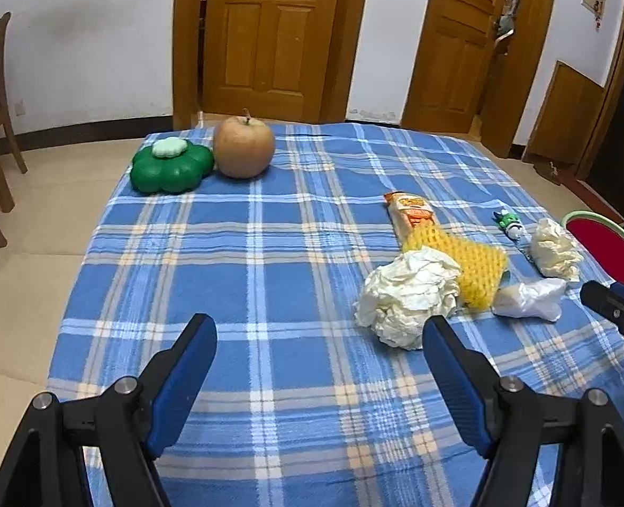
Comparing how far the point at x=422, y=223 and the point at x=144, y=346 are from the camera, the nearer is the point at x=144, y=346.
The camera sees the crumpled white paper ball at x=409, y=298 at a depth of 17.4 centimeters.
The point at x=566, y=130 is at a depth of 190.2 centimeters.
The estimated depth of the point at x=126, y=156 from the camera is 146.5 centimeters.
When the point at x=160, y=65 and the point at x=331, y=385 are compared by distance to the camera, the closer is the point at x=331, y=385.
